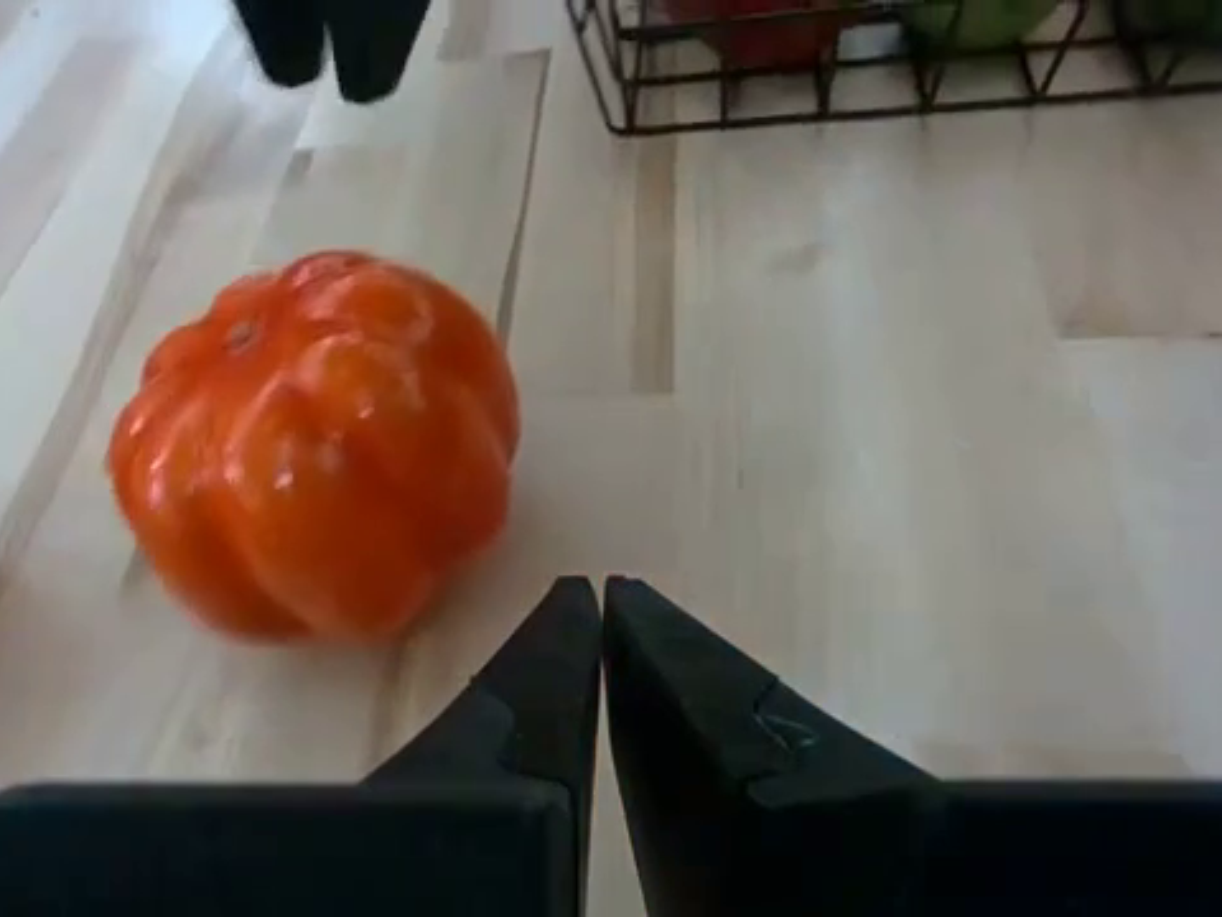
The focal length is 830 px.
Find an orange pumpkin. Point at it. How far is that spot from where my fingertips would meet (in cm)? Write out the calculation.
Where the fingertips would meet: pixel (600, 610), depth ≈ 11.0 cm
Orange pumpkin: pixel (316, 441), depth ≈ 13.5 cm
Forward = object depth − fingertip depth = 13.5 − 11.0 = 2.5 cm
Right of the fingertips ≈ -4.4 cm
Down from the fingertips ≈ -2.3 cm
Total distance = √(forward² + right² + down²) = √(2.5² + (-4.4)² + (-2.3)²) = 5.6 cm
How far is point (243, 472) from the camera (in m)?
0.135
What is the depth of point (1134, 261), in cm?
19.6
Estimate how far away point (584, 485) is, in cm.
19.0
